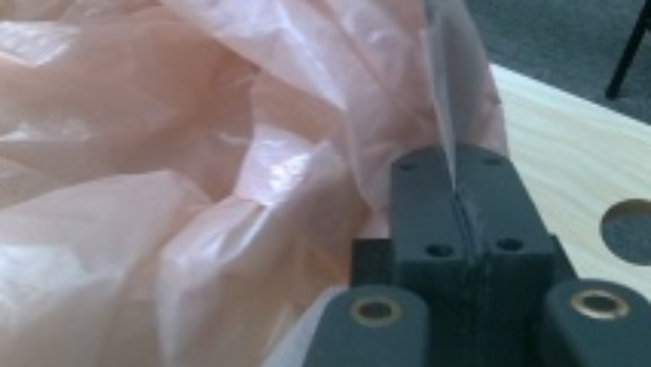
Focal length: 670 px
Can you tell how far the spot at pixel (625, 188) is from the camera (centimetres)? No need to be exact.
43 cm
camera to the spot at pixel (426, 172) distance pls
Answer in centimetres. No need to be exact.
11 cm
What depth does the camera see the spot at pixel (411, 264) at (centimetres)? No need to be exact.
8 cm
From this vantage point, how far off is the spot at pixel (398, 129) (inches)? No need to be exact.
5 in
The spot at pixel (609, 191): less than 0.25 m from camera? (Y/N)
N
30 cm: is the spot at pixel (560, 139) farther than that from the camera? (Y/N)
Y
